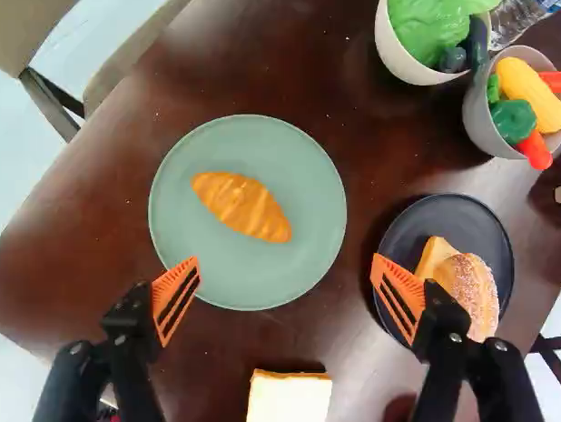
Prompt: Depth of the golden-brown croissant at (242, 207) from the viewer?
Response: Somewhere near 25.9 cm.

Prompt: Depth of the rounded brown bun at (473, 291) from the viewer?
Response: Somewhere near 26.2 cm.

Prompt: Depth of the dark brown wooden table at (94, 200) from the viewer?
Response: Somewhere near 28.2 cm.

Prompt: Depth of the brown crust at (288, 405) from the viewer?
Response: Somewhere near 28.5 cm.

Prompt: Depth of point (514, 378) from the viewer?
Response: Somewhere near 8.0 cm.

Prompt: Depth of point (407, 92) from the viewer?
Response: Somewhere near 33.9 cm.

